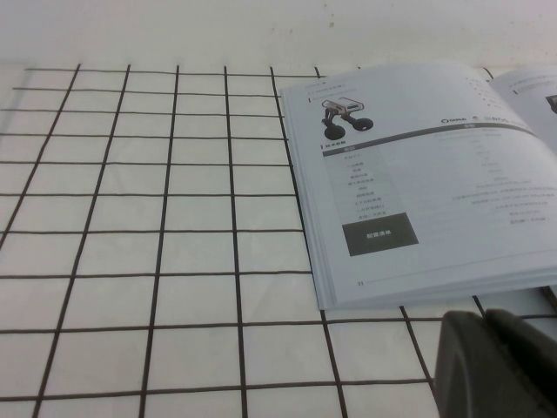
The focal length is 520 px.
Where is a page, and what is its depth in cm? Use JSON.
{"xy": [433, 182], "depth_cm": 35.9}
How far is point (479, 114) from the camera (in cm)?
41.6
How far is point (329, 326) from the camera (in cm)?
29.6
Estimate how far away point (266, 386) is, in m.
0.265
